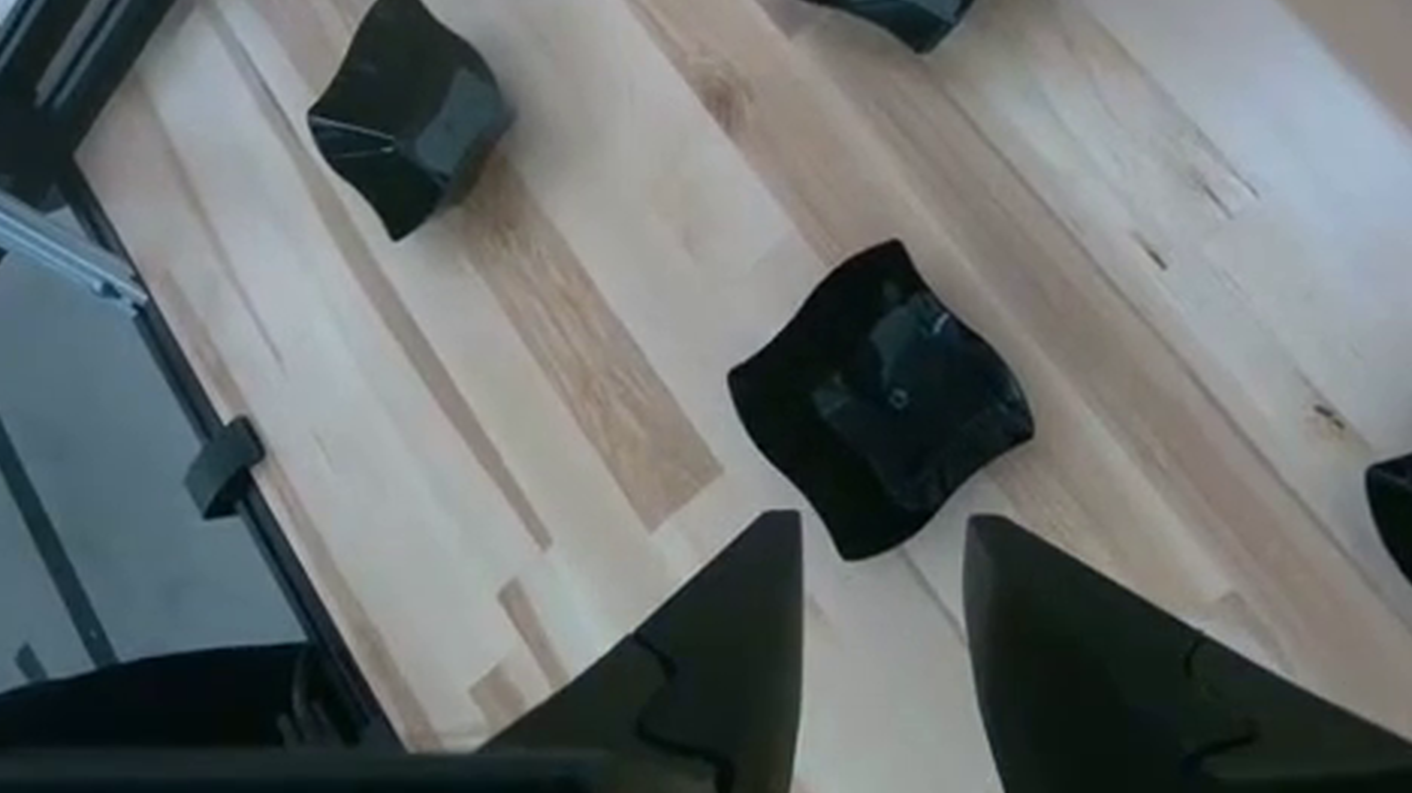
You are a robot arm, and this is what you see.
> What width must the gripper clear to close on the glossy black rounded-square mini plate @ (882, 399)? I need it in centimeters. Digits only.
8.6
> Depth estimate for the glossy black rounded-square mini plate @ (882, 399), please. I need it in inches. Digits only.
14.3
